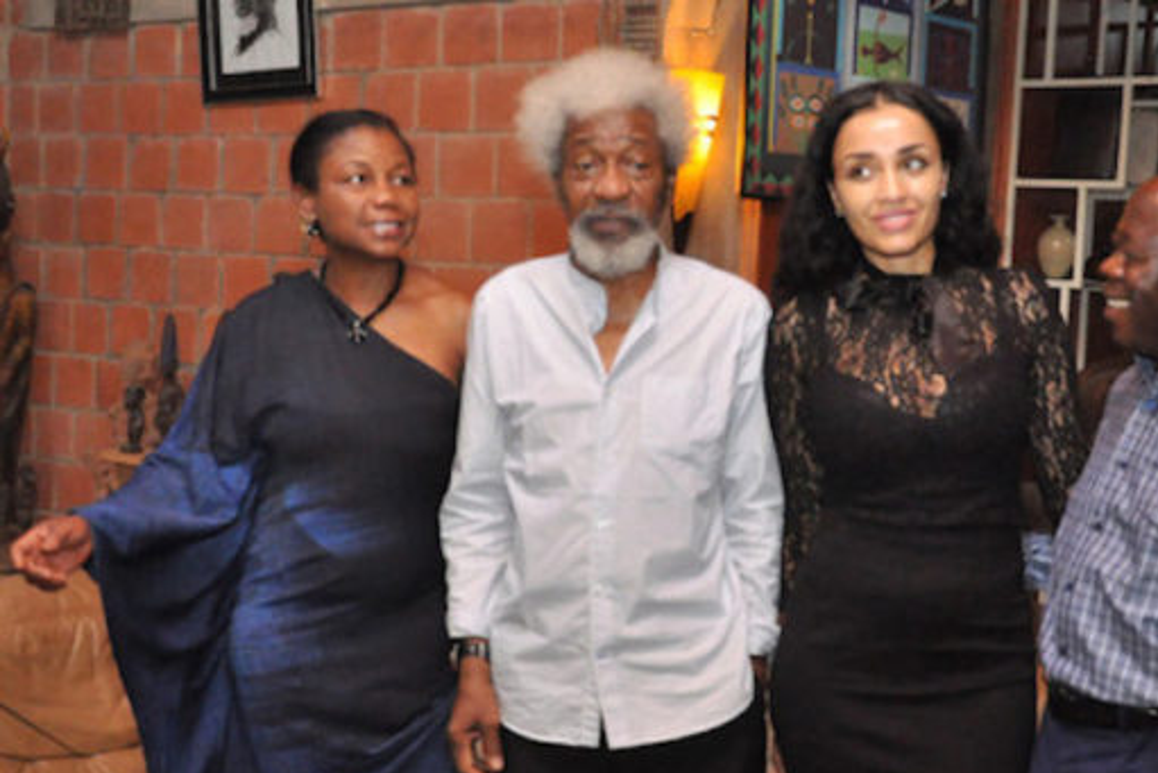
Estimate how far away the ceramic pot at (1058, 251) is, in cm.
512.1
